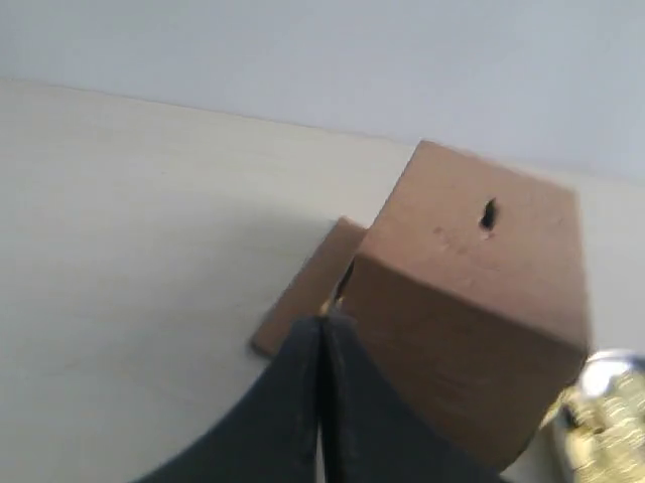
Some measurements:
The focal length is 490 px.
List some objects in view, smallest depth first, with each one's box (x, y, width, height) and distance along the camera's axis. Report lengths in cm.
- brown cardboard box: [343, 142, 246, 327], 27.2 cm
- silver metal bowl: [549, 350, 96, 133], 37.7 cm
- flat brown board: [251, 217, 115, 139], 41.3 cm

